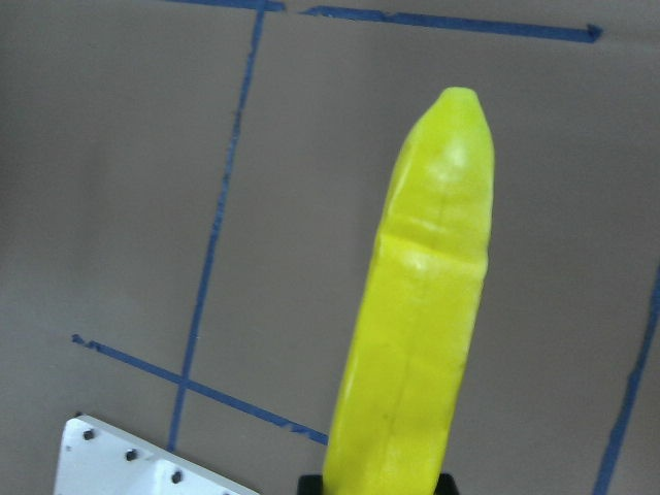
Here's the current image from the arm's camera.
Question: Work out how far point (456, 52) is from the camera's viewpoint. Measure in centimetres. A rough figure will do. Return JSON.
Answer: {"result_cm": 42}

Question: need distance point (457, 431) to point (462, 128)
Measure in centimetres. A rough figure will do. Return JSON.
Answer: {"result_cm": 35}

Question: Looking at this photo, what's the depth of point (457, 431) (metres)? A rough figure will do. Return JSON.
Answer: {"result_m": 0.41}

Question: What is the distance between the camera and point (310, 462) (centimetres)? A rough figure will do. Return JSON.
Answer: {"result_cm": 46}

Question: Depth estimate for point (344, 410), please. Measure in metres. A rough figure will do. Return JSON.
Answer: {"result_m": 0.13}

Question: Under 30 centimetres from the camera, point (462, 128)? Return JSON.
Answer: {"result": true}

